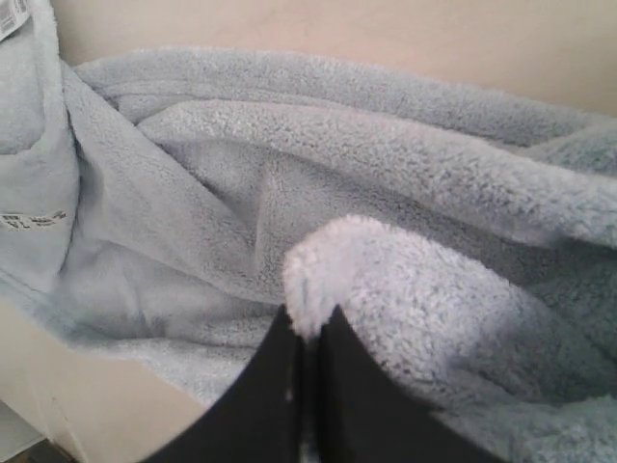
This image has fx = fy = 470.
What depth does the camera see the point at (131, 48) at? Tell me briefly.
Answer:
The z-distance from the camera to the point at (131, 48) is 27.2 cm.
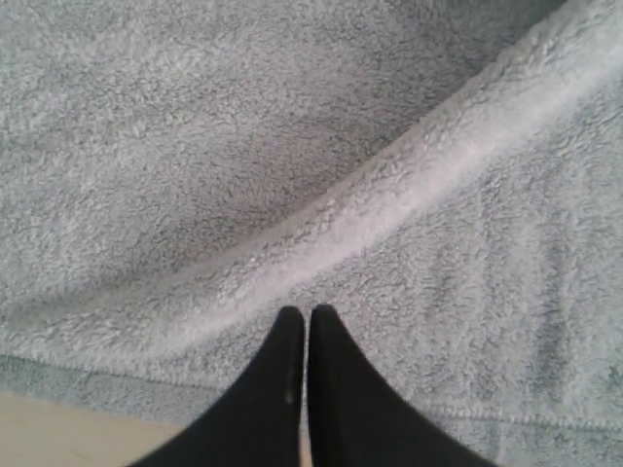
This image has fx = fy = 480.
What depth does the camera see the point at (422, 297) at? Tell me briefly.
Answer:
The z-distance from the camera to the point at (422, 297) is 19.8 cm.
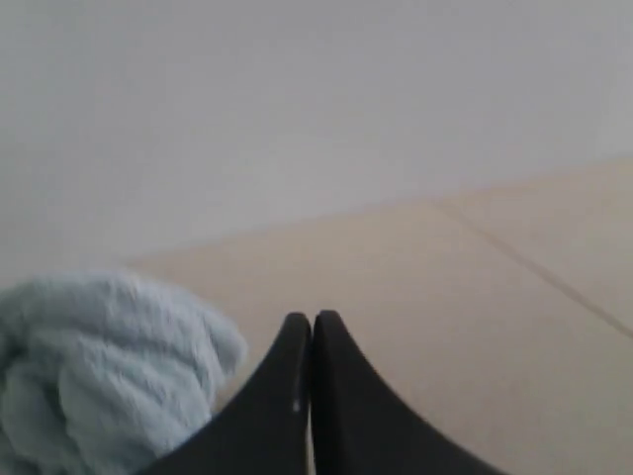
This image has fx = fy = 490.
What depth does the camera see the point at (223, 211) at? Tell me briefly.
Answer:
The z-distance from the camera to the point at (223, 211) is 53.7 cm.
